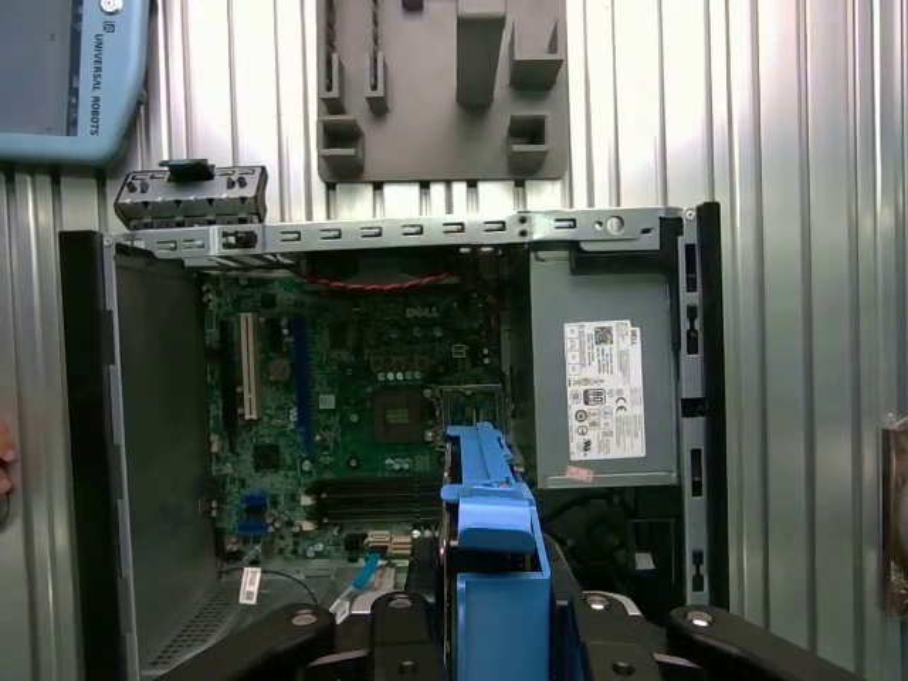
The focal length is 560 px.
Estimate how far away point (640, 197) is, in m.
0.471
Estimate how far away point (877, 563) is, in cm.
47.3
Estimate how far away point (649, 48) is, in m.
0.469
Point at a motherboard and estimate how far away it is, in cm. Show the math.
Location: (338, 389)
Opposite edges: (211, 418), (507, 410)
Apparent span = sqrt((507 - 211)^2 + (418 - 410)^2) = 296 px
True span ≈ 24.4 cm
Distance = focal length * true span / apparent span = 560 * 24.4 / 296 = 46.2 cm
